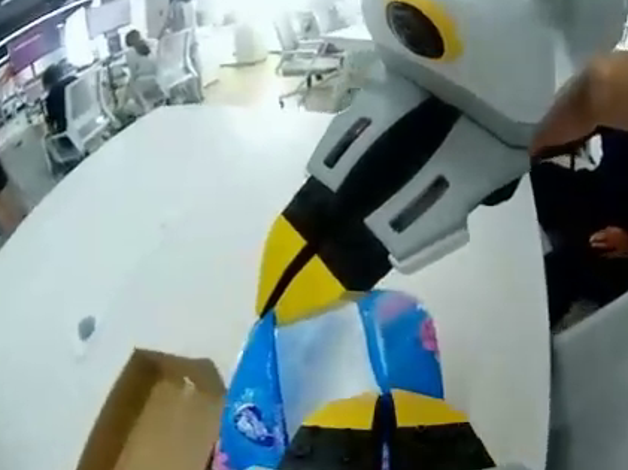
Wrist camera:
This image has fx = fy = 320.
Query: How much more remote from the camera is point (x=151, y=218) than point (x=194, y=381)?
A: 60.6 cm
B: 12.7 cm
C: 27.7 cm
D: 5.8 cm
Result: C
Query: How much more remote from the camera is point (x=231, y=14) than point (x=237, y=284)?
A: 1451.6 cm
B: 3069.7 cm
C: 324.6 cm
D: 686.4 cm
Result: C
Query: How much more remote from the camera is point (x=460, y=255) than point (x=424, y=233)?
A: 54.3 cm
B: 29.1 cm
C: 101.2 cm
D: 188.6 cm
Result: B
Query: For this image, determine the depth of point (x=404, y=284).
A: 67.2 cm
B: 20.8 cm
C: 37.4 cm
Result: C
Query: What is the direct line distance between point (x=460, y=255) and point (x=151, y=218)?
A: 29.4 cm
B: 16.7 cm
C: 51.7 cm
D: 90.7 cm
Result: C
